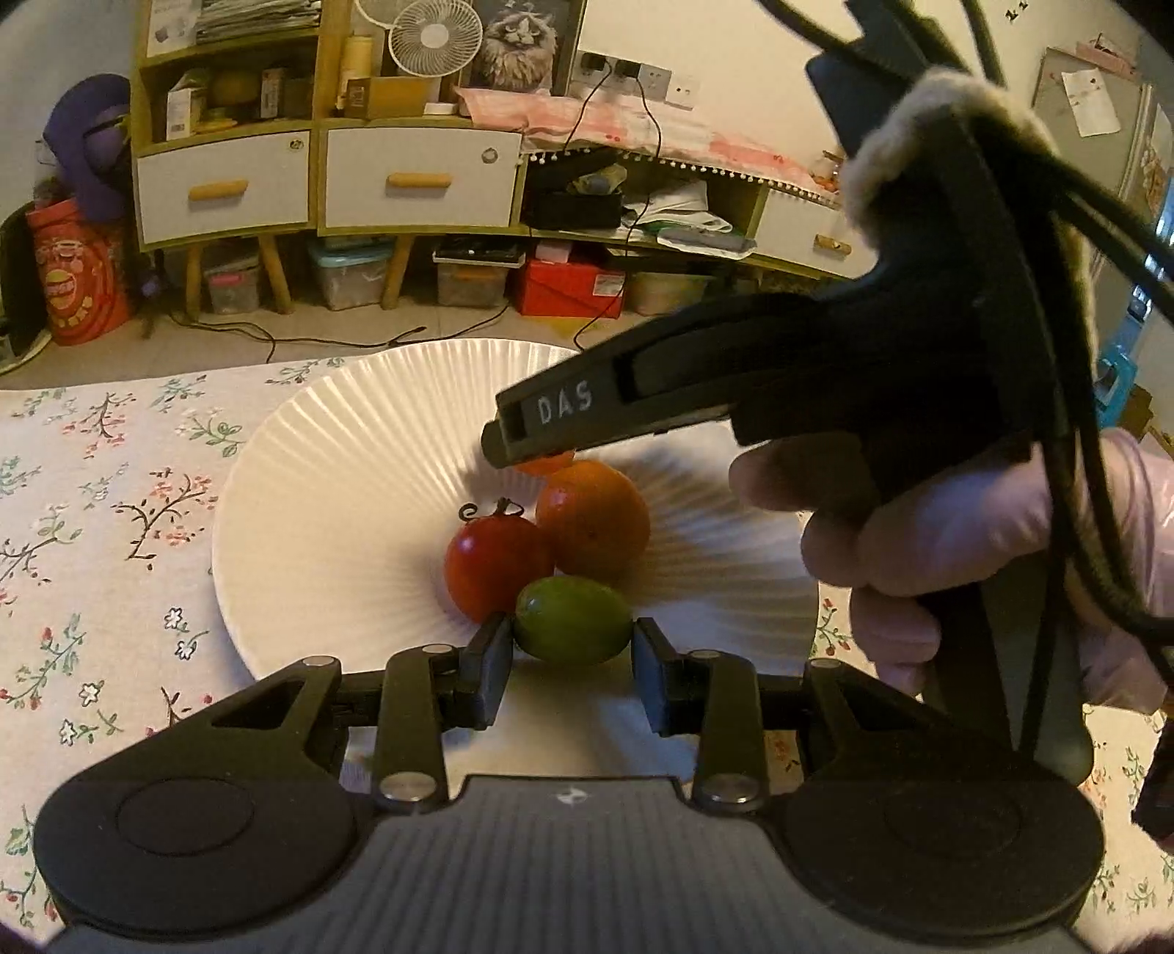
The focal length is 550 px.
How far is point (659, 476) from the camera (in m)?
0.230
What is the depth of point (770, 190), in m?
0.997
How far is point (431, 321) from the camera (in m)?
1.023
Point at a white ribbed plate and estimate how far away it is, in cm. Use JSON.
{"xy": [344, 494], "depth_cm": 19.0}
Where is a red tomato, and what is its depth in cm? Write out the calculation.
Position in the image: (499, 555)
Opposite edges: (449, 594), (528, 520)
Apparent size = √((528 − 449)² + (594 − 520)²) = 108 px
Real size ≈ 3.5 cm
Depth = focal length × real size ÷ apparent size = 550 × 3.5 ÷ 108 = 17.8 cm
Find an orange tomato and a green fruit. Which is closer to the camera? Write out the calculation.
Orange tomato: at (593, 514), depth ≈ 18.4 cm
Green fruit: at (572, 621), depth ≈ 14.3 cm
Compare the depths: 14.3 < 18.4
Closer: green fruit
